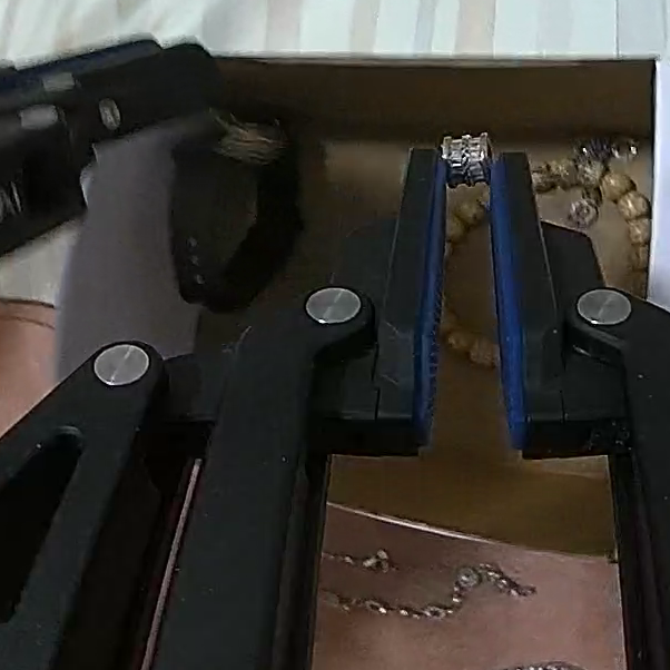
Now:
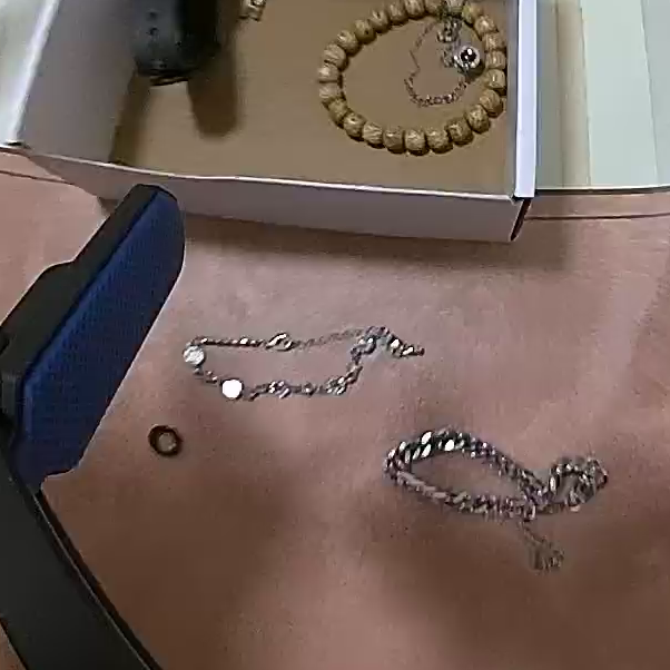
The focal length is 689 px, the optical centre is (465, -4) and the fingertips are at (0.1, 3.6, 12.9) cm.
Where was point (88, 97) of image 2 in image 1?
[142, 310]
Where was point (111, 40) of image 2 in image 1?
[160, 246]
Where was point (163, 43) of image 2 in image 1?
[206, 269]
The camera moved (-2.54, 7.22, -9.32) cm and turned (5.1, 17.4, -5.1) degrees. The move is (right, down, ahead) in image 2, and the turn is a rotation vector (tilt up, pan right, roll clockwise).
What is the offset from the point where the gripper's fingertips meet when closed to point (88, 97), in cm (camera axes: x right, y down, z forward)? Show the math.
Same point in image 1: (142, 310)
Lens distortion: too large to triangulate
Depth by eye ≈ 24.9 cm
Right of the camera ≈ -15.4 cm
Down from the camera ≈ 4.1 cm
Offset = (right, down, depth) − fingertips = (-15.4, 4.1, 24.9) − (0.1, 3.6, 12.9) = (-15.5, 0.5, 12.0) cm
Between the fingers? no
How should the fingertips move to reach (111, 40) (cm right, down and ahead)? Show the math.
Same point in image 1: (160, 246)
Lens distortion: significant, but it mostly cancels in the depth
Corrected for the turn = (160, 246) rotated by (-5.1, -17.4, 5.1) degrees = (-194, 338)
Shift in x = -194 − 111 = -305 px
Pixels from centre = -194 − 465 = -659 px
Depth = (focal length × move right − pixels from centre × move ahead) ÷ shift = (689 × (-2.54) − (-659) × (-9.32)) ÷ (-305) = (-1750.06 − 6141.88) ÷ (-305) = -7891.94 ÷ (-305) = 25.9 cm
Right of the camera ≈ -14.7 cm
Down from the camera ≈ 1.8 cm
Offset = (right, down, depth) − fingertips = (-14.7, 1.8, 25.9) − (0.1, 3.6, 12.9) = (-14.8, -1.8, 13.0) cm
Between the fingers? no
